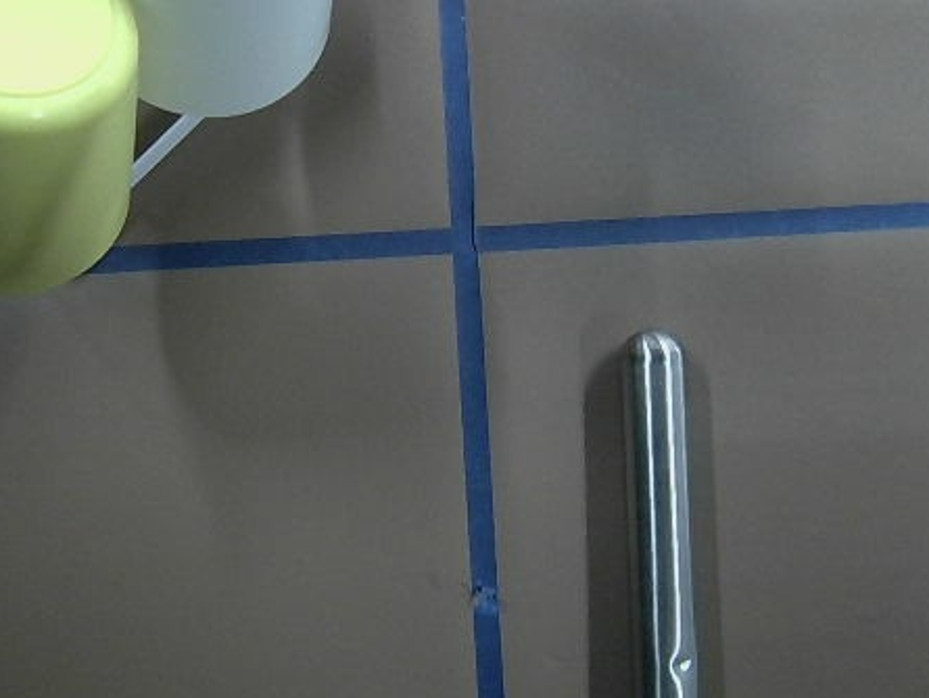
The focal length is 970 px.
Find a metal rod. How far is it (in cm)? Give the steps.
Pixel: (656, 370)
Opposite edges: (638, 577), (693, 574)
Apparent size = √((693 - 638)² + (577 - 574)²) = 55 px
Physical size ≈ 1.9 cm
Distance = focal length × physical size / apparent size = 970 × 1.9 / 55 = 33.5 cm
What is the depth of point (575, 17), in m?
0.367
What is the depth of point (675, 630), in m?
0.349
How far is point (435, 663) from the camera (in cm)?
36.3
